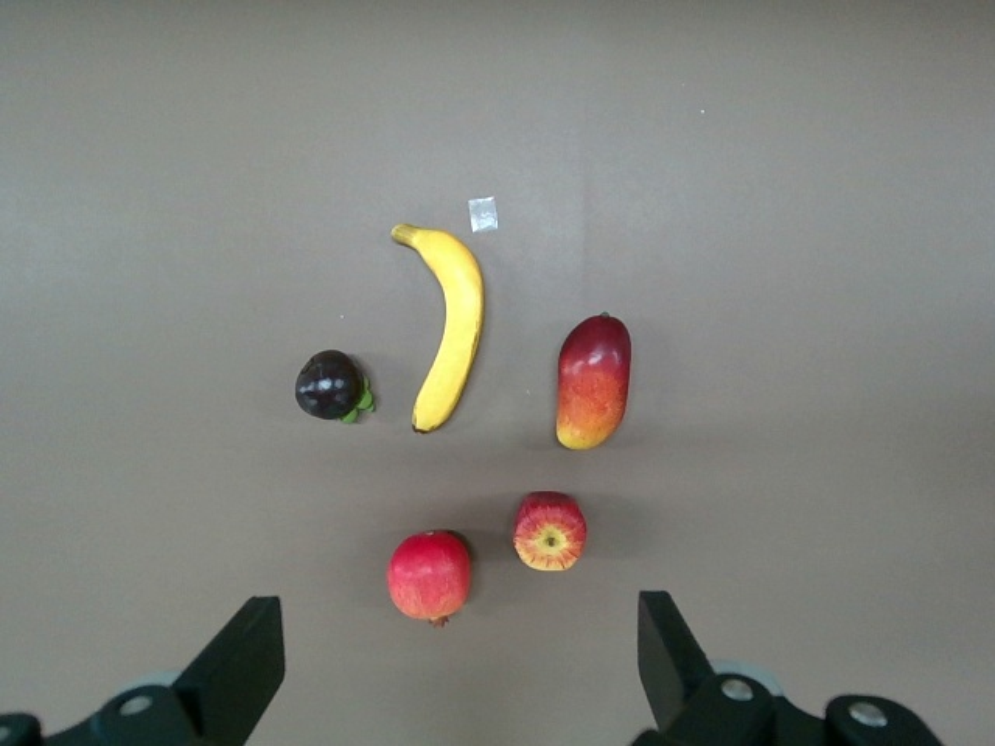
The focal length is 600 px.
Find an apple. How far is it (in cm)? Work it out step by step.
Position in the image: (551, 527)
Opposite edges: (549, 491), (549, 569)
Size in pixels = 569 - 491 = 78 px
Physical size ≈ 6.8 cm
Distance from the camera = focal length · physical size / size in pixels = 600 · 6.8 / 78 = 52.3 cm
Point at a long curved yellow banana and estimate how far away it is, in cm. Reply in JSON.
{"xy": [440, 249], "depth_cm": 53.2}
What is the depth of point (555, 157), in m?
0.540
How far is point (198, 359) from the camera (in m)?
0.581
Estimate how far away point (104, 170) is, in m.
0.561
